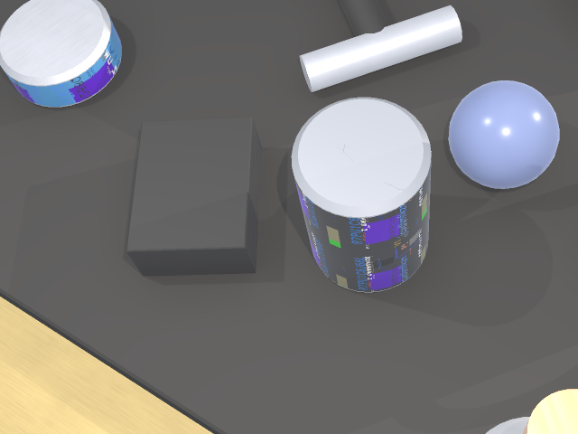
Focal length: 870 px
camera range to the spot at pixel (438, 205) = 0.560 m
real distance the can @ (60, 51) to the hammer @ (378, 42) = 0.224 m
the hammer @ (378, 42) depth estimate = 0.593 m
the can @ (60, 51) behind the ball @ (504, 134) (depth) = 0.107 m
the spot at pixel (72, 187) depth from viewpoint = 0.602 m
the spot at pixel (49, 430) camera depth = 1.252 m
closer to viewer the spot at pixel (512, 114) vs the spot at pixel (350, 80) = The spot at pixel (512, 114)
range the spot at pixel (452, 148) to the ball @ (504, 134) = 0.040 m
